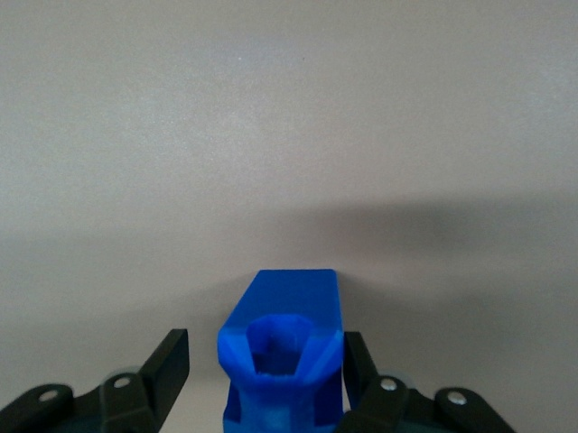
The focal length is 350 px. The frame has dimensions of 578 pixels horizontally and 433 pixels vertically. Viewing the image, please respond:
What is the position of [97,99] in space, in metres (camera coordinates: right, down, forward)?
(-0.116, -0.070, 0.204)

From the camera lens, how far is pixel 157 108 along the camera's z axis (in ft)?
0.661

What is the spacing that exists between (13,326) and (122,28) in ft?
0.661

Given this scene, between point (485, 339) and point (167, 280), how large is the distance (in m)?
0.191

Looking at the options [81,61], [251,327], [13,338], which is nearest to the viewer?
[251,327]

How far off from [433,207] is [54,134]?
22.8 centimetres

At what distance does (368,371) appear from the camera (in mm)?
113

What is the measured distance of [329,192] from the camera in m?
0.197

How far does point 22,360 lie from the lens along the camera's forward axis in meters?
0.229

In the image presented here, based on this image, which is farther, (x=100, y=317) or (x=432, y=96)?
(x=100, y=317)

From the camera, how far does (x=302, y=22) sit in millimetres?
188

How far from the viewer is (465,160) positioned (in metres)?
0.188

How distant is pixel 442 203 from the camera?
0.192 meters

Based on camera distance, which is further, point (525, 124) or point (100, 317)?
point (100, 317)

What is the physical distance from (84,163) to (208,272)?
0.329ft

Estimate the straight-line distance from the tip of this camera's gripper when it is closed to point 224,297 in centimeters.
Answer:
6.4

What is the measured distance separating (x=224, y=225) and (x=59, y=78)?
0.132 meters

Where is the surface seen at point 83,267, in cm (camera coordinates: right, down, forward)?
(-13.2, 3.2, 21.7)

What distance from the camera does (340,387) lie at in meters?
0.128

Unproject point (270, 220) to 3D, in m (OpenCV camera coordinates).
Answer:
(-0.013, 0.002, 0.202)

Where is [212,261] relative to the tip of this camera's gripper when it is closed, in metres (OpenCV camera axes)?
(-0.038, -0.027, 0.053)

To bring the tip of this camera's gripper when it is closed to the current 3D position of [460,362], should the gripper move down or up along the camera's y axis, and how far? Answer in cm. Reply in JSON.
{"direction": "down", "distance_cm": 3.1}

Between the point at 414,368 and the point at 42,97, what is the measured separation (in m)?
0.275

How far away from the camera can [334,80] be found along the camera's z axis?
190 mm

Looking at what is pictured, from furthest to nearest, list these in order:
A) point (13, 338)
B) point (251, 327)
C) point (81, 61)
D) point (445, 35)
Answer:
1. point (13, 338)
2. point (81, 61)
3. point (445, 35)
4. point (251, 327)

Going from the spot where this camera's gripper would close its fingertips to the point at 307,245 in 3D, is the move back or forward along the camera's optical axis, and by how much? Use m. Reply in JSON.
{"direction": "forward", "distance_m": 0.047}
